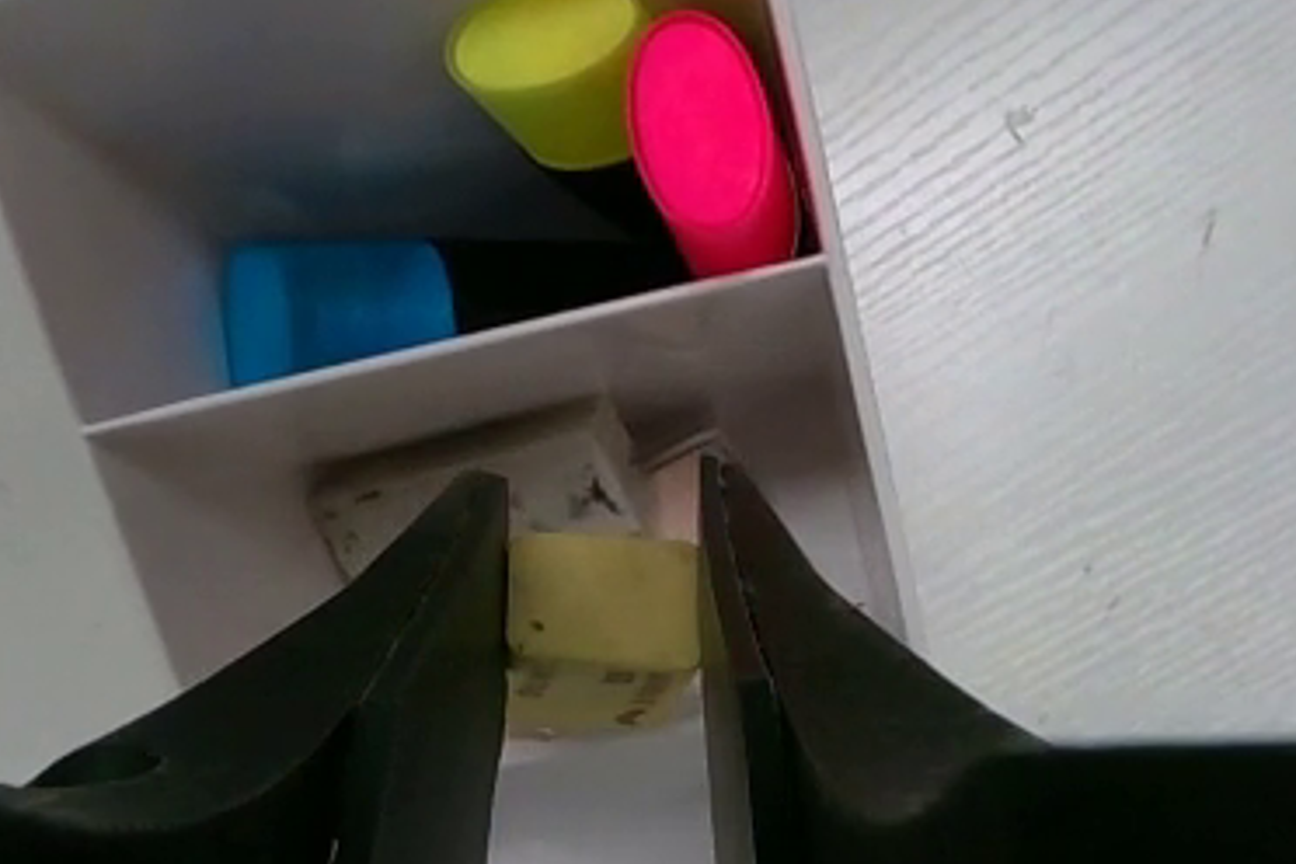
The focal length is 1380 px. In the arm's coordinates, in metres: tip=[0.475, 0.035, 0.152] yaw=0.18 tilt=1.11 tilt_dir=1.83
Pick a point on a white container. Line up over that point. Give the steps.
White container: at (186, 92)
Going straight down, the gripper lands at: (606, 497)
Gap right in the image ≈ -0.057 m
Gap up in the image ≈ 0.055 m
Image right, in the arm's axes = (cos(yaw), sin(yaw)) = (cos(0.18), sin(0.18)) = (0.984, 0.179)
Image up, in the arm's axes = (-sin(yaw), cos(yaw)) = (-0.179, 0.984)
Move = gap right · image right + gap up · image up = -0.057 · (0.984, 0.179) + 0.055 · (-0.179, 0.984) = (-0.066, 0.044) m
Goal = tip + move = (0.475, 0.035) + (-0.066, 0.044) = (0.409, 0.079) m
Length of the move = √((-0.066)² + 0.044²) = 0.079 m
Already lined up (within 0.02 m)? 0.079 ≥ 0.02, so no
